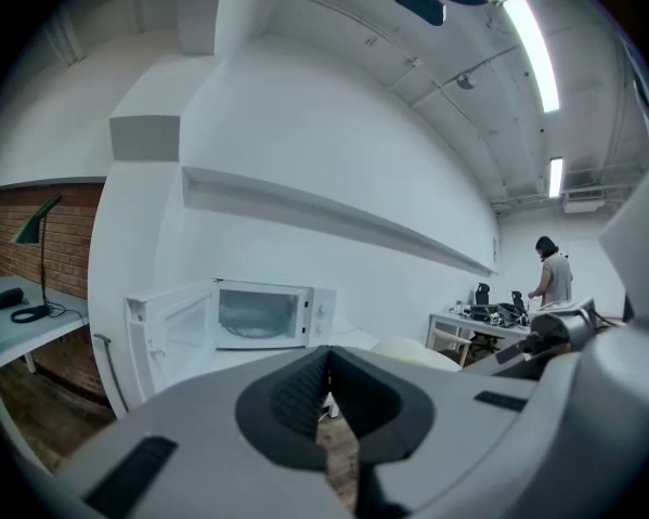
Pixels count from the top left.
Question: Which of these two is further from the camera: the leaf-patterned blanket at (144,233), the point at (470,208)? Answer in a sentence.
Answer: There isn't a leaf-patterned blanket in this view.

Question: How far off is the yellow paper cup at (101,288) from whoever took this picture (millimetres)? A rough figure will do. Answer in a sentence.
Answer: I don't see the yellow paper cup anywhere in the frame.

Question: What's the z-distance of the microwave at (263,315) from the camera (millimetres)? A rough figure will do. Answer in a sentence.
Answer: The microwave at (263,315) is at a depth of 760 mm.

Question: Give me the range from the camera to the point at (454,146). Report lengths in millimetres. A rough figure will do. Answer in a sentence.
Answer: The point at (454,146) is at a depth of 1799 mm.

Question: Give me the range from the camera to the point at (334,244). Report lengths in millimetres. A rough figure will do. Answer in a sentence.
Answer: In camera coordinates, the point at (334,244) has a depth of 1061 mm.

